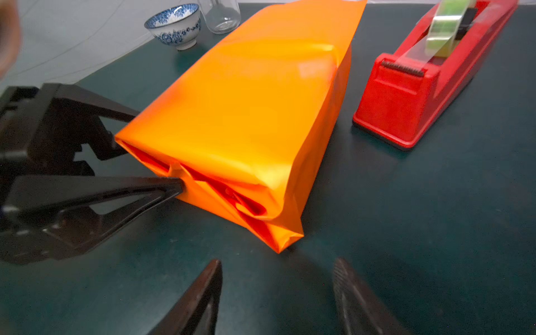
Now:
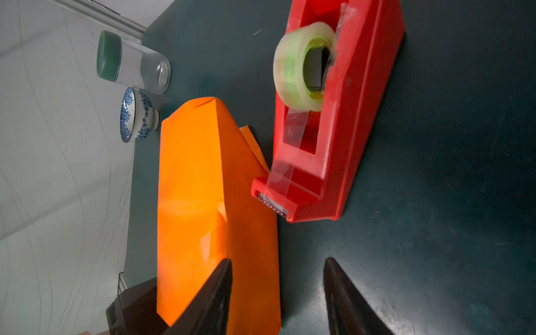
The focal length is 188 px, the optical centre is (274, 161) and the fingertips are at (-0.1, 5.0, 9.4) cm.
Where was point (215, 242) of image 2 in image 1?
[324, 71]
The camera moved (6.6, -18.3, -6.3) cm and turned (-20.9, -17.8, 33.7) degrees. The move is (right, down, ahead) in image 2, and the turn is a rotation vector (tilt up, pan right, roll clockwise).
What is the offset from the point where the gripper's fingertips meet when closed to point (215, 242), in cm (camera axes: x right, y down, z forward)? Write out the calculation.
In image 1: (324, 71)
Lens distortion: small
Without the rotation = (324, 71) rotated by (20.9, 17.8, -33.7) degrees = (304, -95)
Parallax in y = -95 - 242 = -337 px
Pixels from centre = -95 - 161 = -256 px
Depth = (focal length * move down - pixels from centre * move ahead) / parallax = (188 * (-18.3) - (-256) * (-6.3)) / (-337) = (-3440.4 - 1612.8) / (-337) = -5053.2 / (-337) = 15.0 cm
Right of the camera ~ -4.7 cm
Down from the camera ~ 6.1 cm
From the fingertips = (right, down, depth) - fingertips = (-4.7, 6.1, 15.0) - (-0.1, 5.0, 9.4) = (-4.6, 1.1, 5.6) cm
Would closing now pinch that exact spot? no
